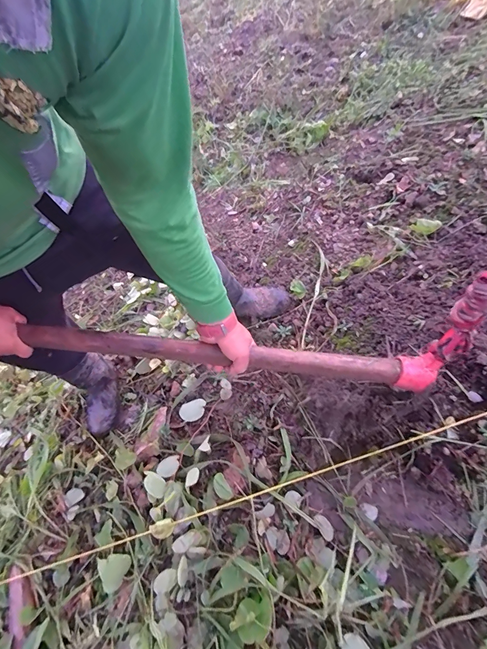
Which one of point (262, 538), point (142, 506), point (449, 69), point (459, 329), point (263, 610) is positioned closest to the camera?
point (459, 329)

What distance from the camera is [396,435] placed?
0.727 m

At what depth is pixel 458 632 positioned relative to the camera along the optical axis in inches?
22.51

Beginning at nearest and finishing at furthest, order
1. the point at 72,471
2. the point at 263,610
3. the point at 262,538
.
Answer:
the point at 263,610
the point at 262,538
the point at 72,471

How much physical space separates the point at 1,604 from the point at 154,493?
18.82 inches

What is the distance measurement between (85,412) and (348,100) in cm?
208.9

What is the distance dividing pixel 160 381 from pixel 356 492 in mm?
652

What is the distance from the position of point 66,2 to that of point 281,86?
7.642ft

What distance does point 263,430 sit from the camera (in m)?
0.858

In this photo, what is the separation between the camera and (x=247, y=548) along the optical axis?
73.3cm

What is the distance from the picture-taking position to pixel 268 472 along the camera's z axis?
0.787m

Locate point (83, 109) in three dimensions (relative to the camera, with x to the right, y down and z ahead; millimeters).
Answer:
(-123, -164, 243)

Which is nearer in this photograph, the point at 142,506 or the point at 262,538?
the point at 262,538

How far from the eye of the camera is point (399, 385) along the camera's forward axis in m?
0.644

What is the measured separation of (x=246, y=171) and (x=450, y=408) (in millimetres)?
1606

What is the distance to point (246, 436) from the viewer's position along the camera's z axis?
86.7 centimetres

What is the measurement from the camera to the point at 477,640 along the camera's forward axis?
1.816ft

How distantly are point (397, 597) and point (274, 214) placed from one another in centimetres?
129.4

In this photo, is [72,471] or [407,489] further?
[72,471]

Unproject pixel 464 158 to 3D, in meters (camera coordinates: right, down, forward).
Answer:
(0.782, -0.595, 1.215)

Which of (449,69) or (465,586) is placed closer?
(465,586)

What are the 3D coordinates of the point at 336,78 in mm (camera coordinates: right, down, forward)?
(571, -1534, 2067)

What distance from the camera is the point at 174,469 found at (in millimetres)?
853
